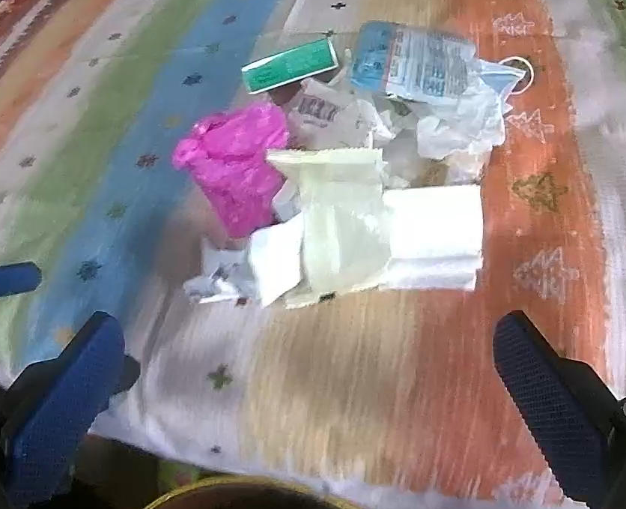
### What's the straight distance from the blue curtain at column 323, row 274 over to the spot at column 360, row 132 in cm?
No blue curtain in view, so I can't say.

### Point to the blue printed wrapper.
column 410, row 61

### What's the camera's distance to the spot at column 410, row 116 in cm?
28.2 cm

